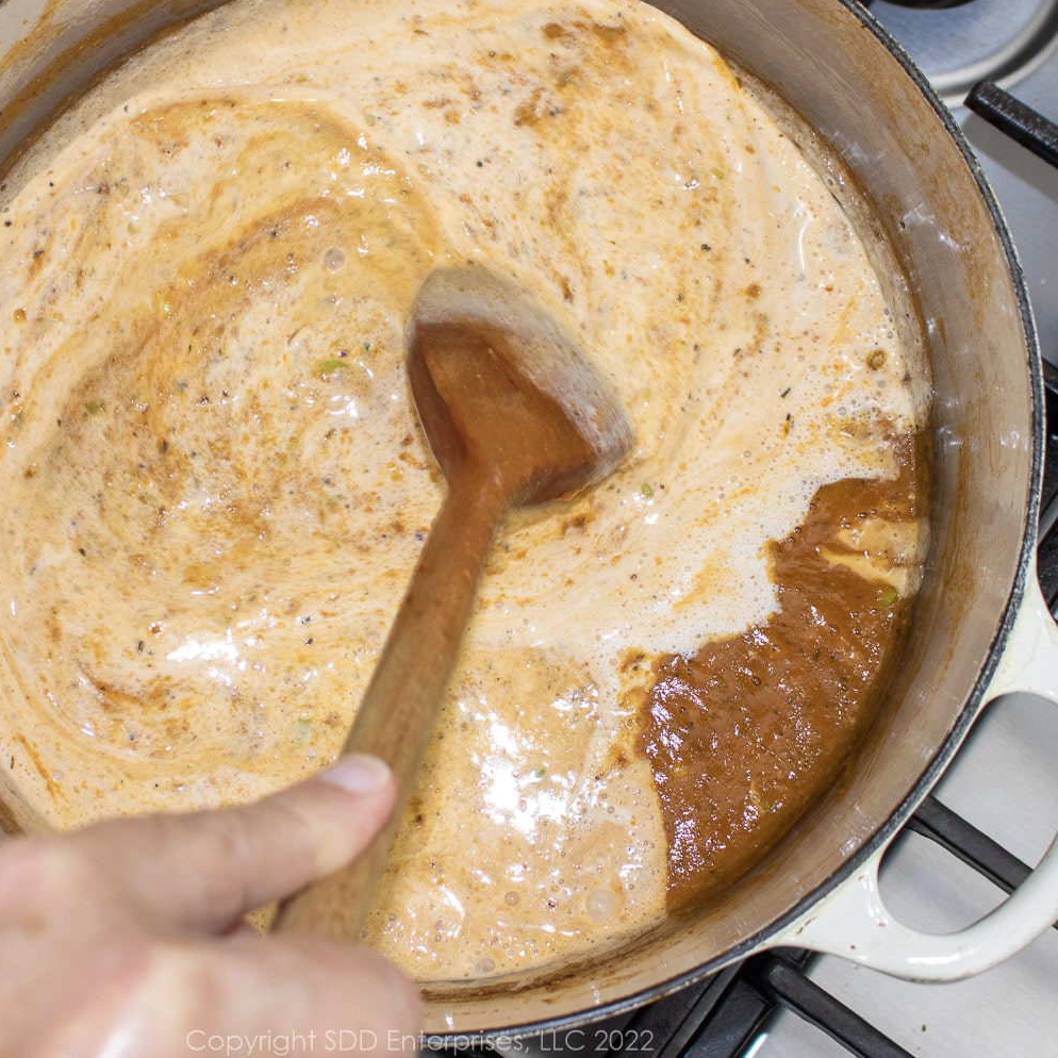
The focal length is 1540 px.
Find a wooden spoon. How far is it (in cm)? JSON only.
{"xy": [491, 463], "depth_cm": 39.6}
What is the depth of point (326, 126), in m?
0.428
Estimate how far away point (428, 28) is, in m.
0.429
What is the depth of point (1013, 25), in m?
0.431
